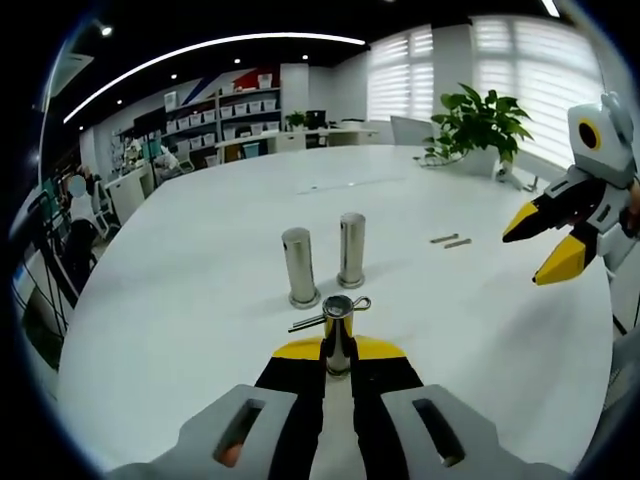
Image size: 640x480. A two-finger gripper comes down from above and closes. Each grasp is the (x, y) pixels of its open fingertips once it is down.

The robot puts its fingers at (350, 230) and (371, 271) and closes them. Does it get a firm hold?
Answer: Yes

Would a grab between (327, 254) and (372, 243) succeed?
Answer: Yes

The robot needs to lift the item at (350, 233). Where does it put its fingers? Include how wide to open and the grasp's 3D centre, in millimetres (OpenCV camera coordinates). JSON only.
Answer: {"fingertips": [[338, 256], [365, 243]], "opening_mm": 31, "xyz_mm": [17, 4, 180]}

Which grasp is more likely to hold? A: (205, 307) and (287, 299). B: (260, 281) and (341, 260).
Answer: B

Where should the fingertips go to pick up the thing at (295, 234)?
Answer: [[262, 274], [337, 261]]

